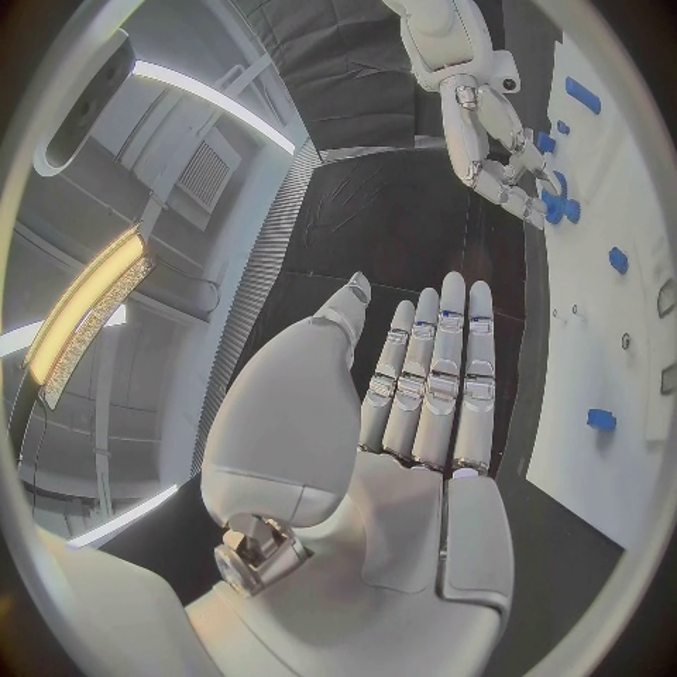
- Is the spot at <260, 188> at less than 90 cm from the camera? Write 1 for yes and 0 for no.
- 0
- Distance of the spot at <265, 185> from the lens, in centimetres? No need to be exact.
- 152 cm.
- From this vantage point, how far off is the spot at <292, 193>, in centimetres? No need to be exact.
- 139 cm.
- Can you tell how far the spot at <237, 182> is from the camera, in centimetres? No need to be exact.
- 142 cm.
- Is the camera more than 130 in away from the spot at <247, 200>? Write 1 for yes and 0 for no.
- 0
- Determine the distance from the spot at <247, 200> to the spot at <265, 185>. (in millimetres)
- 218 mm.
